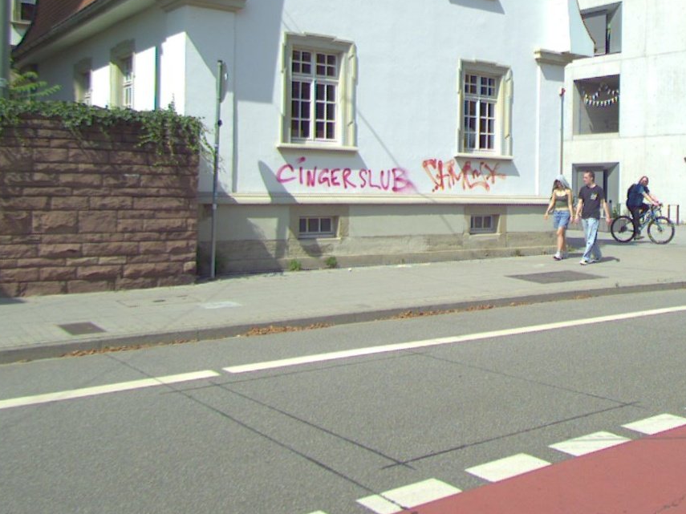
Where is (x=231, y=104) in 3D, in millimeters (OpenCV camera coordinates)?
(-1767, -2373, 12971)

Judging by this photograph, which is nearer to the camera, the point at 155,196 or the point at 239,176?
the point at 155,196

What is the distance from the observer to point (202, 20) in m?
12.6

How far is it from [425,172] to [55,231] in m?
6.94

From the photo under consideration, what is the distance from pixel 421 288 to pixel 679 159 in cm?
2292

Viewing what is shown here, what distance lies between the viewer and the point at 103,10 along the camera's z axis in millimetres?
14699

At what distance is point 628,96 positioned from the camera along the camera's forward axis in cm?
3241

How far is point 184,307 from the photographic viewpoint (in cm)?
991

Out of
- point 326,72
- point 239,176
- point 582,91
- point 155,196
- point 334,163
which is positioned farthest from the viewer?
point 582,91

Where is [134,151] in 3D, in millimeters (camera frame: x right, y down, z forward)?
(-2839, -1425, 11327)

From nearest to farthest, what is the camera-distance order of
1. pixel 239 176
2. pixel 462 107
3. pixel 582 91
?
pixel 239 176, pixel 462 107, pixel 582 91

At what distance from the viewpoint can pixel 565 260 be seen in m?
15.1

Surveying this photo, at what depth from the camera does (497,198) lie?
52.5 feet

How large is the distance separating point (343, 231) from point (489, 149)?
3977mm

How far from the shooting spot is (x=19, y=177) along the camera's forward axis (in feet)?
34.9

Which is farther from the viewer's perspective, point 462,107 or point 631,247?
point 631,247

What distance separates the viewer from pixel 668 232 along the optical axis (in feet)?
79.0

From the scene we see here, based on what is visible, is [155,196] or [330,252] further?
[330,252]

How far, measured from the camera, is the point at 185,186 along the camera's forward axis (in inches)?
464

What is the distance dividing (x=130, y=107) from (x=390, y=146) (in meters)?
4.62

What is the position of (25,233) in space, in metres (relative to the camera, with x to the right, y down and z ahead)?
(-4.01, -0.31, 10.76)

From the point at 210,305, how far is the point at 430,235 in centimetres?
627

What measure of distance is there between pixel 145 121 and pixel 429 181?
19.4 ft
